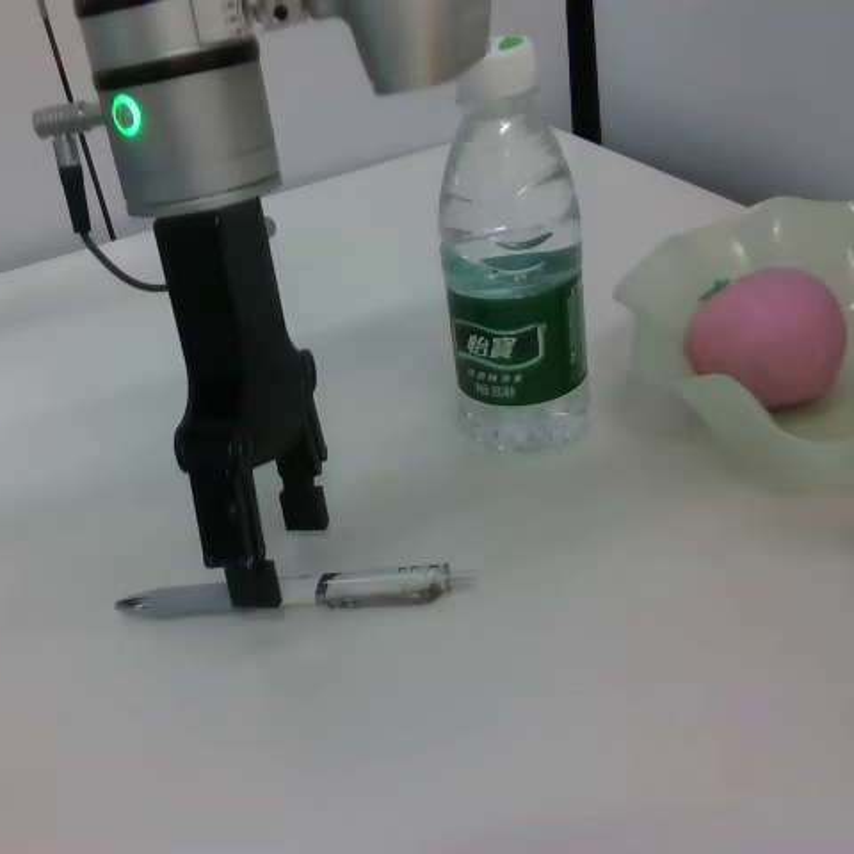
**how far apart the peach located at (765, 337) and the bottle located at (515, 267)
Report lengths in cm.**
11.2 centimeters

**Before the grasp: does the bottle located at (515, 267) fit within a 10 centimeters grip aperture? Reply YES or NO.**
YES

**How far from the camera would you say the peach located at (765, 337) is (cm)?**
45.6 centimeters

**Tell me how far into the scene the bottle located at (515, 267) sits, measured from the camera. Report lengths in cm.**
44.3 centimeters

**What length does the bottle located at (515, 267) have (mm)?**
178 millimeters

